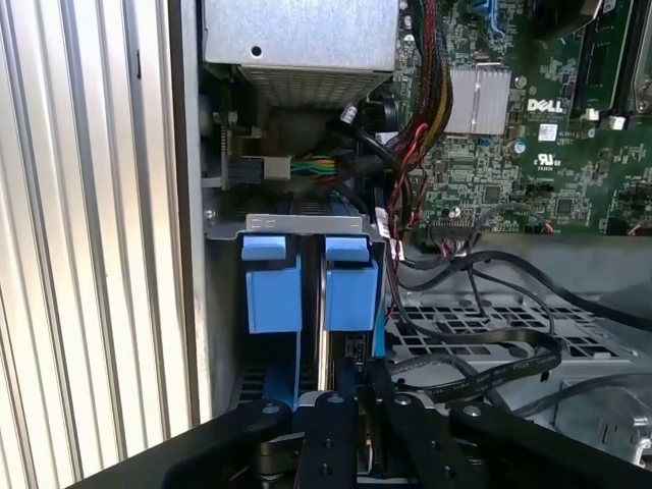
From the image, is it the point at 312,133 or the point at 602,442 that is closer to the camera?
the point at 602,442

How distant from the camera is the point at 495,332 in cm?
26.3

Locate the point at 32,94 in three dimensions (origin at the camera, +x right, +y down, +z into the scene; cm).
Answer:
(-19.9, -10.6, 27.0)

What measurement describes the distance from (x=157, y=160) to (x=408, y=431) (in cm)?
26.4

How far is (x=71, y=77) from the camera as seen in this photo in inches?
10.65

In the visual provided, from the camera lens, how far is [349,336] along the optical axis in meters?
0.171

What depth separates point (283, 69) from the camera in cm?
13.2

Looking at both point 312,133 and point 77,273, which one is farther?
point 77,273

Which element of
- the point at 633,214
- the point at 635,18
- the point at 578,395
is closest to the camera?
the point at 578,395

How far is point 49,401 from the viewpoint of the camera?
32.4 cm

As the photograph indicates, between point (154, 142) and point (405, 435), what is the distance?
269mm

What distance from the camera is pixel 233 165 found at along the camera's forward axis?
6.35 inches

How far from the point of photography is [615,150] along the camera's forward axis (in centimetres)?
29.6

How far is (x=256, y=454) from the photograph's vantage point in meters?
0.100

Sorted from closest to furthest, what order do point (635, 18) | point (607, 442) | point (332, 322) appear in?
point (332, 322)
point (607, 442)
point (635, 18)

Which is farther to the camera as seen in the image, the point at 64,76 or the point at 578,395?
the point at 64,76

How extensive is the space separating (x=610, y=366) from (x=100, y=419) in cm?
37.6

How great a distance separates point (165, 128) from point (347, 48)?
0.198 m

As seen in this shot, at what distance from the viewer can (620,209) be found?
1.010 feet

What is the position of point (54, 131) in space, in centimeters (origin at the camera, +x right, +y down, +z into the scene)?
(-18.8, -8.2, 27.8)

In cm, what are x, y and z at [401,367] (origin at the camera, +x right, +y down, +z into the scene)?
(4.4, 6.7, 22.9)

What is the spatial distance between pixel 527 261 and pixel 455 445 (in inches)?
10.82
